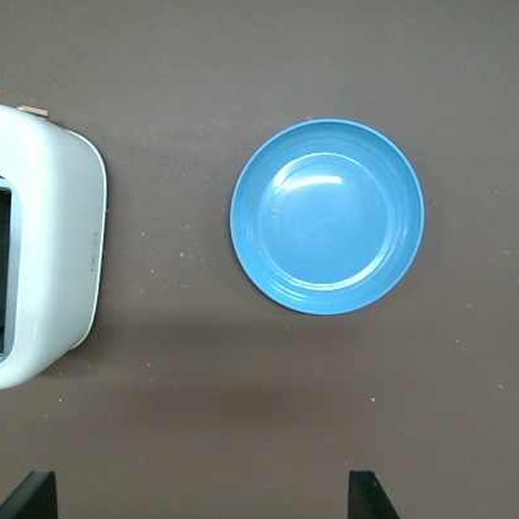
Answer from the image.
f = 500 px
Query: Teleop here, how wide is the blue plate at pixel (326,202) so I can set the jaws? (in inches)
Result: 7.8
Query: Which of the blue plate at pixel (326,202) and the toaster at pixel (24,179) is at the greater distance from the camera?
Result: blue plate
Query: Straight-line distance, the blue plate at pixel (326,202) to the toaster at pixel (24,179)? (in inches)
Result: 11.7
